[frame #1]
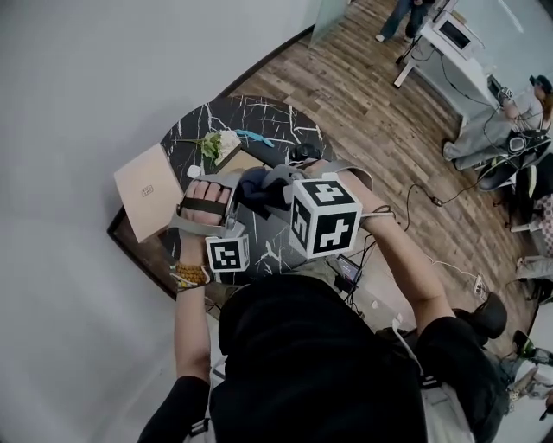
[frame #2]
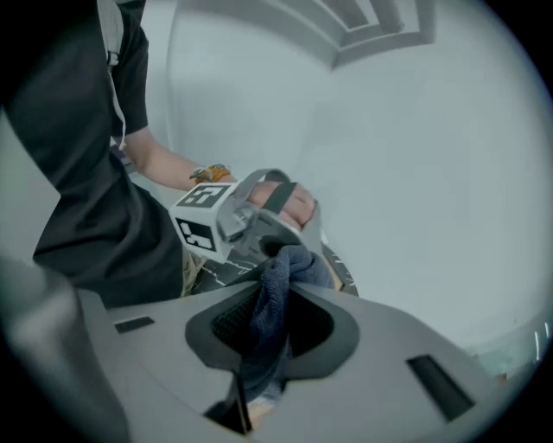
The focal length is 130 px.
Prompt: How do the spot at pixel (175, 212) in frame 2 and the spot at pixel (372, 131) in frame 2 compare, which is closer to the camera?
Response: spot at pixel (175, 212) in frame 2

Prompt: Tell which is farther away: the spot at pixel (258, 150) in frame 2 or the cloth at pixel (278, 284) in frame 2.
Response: spot at pixel (258, 150) in frame 2

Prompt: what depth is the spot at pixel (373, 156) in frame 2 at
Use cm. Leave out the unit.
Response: 55.2

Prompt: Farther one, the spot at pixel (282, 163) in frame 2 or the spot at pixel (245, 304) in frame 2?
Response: spot at pixel (282, 163) in frame 2

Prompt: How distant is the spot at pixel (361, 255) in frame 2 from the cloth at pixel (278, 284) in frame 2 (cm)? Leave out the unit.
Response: 82.8

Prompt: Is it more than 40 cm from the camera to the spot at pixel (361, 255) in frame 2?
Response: Yes

